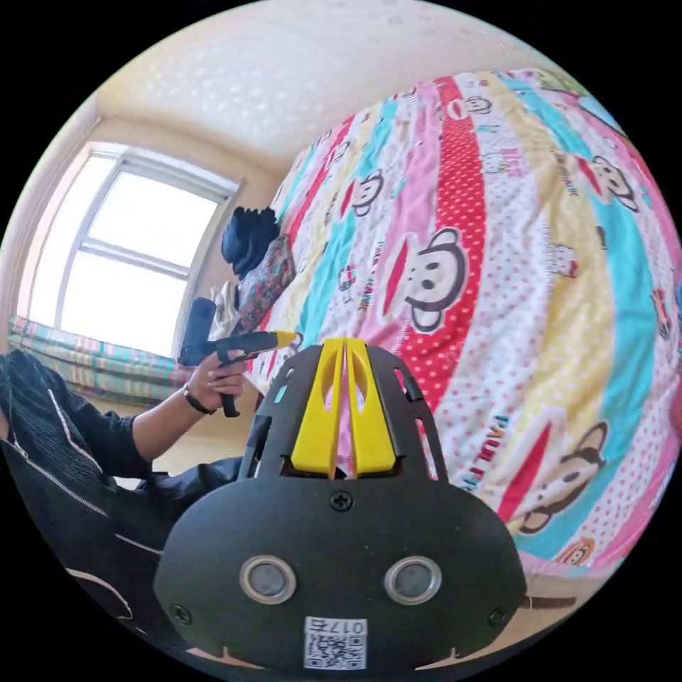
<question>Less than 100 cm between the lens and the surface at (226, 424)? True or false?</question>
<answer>False</answer>
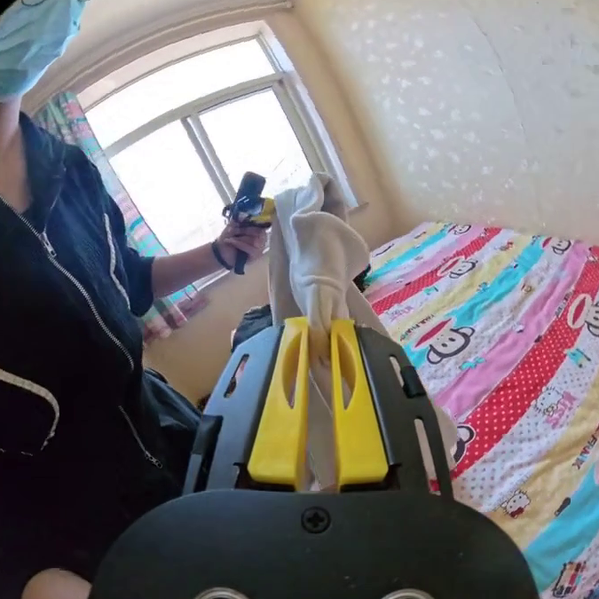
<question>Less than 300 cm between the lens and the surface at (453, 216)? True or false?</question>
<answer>True</answer>
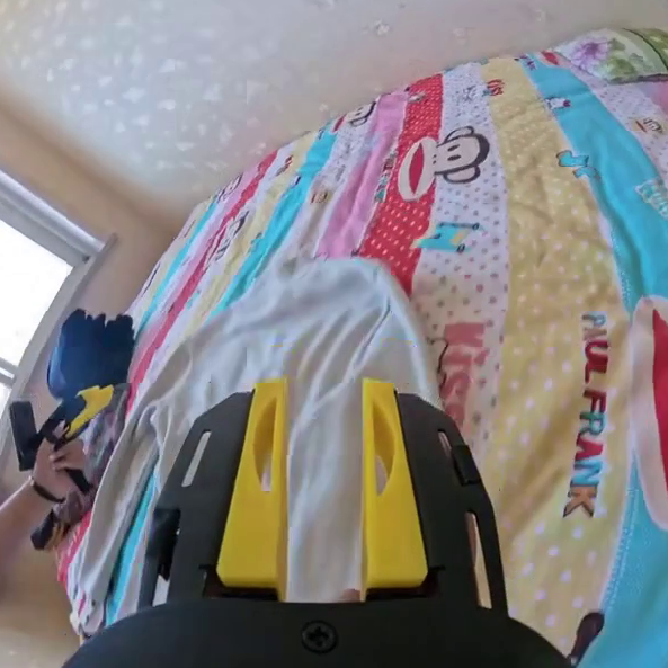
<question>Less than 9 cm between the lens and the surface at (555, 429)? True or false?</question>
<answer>False</answer>
